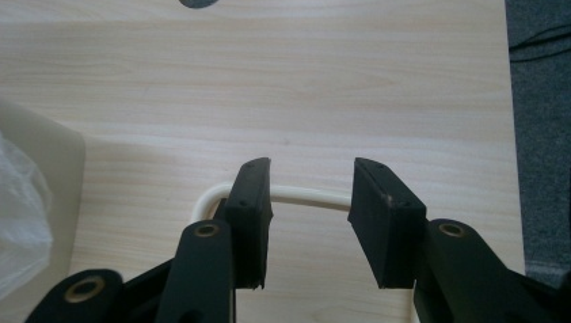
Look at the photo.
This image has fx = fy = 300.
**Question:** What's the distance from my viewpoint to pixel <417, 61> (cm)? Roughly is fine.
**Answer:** It's about 22 centimeters away.

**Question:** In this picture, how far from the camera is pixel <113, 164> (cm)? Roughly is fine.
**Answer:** About 24 centimeters from the camera.

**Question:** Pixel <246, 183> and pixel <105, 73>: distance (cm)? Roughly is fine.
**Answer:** Somewhere around 25 centimeters.

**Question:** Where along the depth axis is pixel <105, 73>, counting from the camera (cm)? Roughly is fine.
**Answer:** It's 26 centimeters away.

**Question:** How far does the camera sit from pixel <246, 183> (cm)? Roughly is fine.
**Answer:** Depth: 9 centimeters.

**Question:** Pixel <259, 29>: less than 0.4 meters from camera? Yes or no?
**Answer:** Yes.

